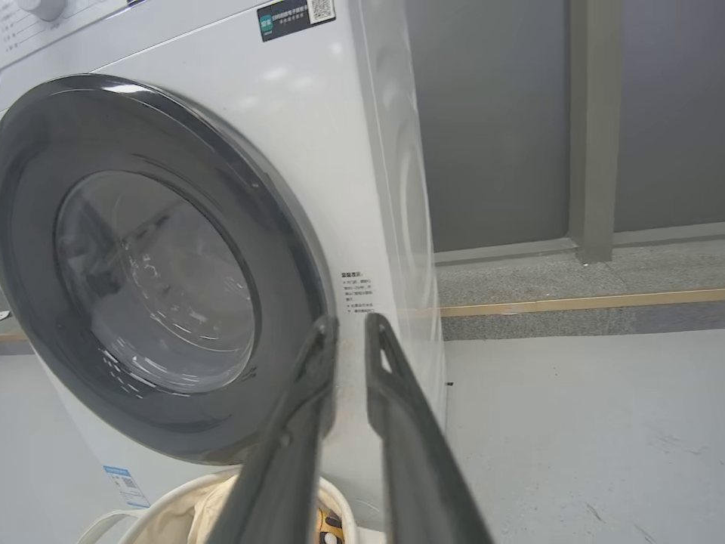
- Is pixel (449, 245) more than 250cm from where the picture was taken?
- No.
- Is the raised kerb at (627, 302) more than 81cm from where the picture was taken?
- Yes.
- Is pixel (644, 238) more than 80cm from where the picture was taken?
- Yes.
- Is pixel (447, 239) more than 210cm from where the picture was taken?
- No.
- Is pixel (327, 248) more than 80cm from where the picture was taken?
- No.
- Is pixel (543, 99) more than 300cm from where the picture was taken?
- No.
